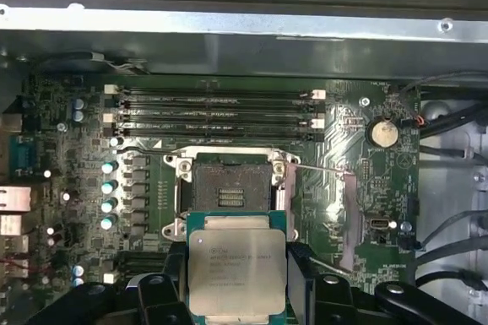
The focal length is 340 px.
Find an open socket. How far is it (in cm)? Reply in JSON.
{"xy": [230, 191], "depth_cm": 25.1}
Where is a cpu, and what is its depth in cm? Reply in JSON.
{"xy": [235, 268], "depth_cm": 14.6}
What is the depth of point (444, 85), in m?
0.265
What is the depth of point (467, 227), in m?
0.269
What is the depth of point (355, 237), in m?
0.255
